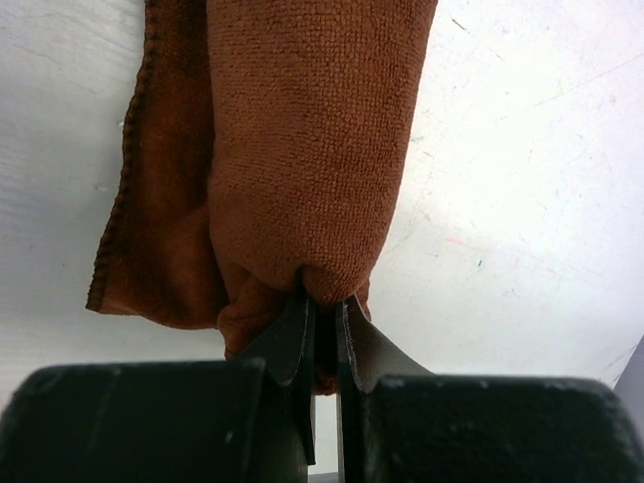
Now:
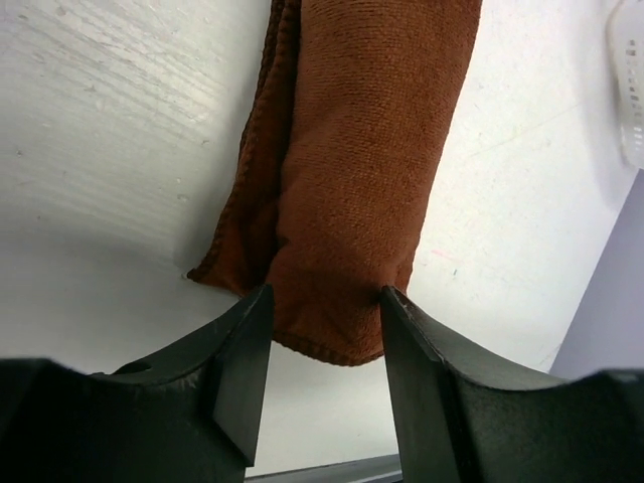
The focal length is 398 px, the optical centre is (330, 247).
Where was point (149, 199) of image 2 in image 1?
[60, 191]
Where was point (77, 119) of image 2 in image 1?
out of view
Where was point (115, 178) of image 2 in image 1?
[12, 168]
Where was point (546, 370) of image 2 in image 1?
[617, 374]
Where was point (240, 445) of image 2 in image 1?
on the gripper
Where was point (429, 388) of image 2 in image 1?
on the gripper
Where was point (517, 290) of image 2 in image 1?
[571, 282]
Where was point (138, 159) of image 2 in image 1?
[38, 145]
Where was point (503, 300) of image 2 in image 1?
[551, 294]
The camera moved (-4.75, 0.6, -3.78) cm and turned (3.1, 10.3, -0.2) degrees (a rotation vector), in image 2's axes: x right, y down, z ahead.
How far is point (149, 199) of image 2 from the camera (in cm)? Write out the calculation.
Same point in image 1: (60, 191)
Lens distortion: small
With the camera's turn undone = (60, 191) rotated by (-3.1, -10.3, 0.2) degrees = (-58, 205)
Disparity in x = -58 - 149 = -207 px
Pixels from centre = -58 - 330 = -388 px
Depth = (focal length · move right - pixels from centre · move ahead) / disparity = (398 · (-4.75) - (-388) · (-3.78)) / (-207) = (-1890.5 - 1466.64) / (-207) = -3357.14 / (-207) = 16.2 cm
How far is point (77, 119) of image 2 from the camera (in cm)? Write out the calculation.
Same point in image 1: out of view, so can't triangulate
Estimated depth ≈ 13.8 cm
